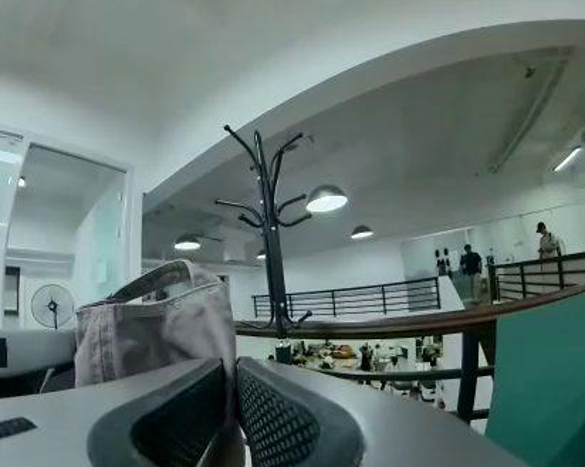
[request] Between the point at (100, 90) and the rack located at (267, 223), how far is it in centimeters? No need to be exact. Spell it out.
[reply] two hundred thirty centimetres
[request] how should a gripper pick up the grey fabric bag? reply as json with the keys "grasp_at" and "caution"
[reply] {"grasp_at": "the top handle", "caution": "lift slowly, since the fabric is soft and the contents may shift"}
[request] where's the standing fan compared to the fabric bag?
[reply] the fan is in the background, to the left of the bag.
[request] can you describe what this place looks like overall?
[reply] it's an indoor space with white walls, hanging dome lamps and a big curved opening that looks out over a lower area. there's a grey surface with a fabric bag up close, and a black coat rack stands behind it. a couple of people are in the background near some dark railings.
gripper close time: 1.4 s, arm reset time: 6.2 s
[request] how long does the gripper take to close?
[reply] the gripper takes 1.4 s to close.
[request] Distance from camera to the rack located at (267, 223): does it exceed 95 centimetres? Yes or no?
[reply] no
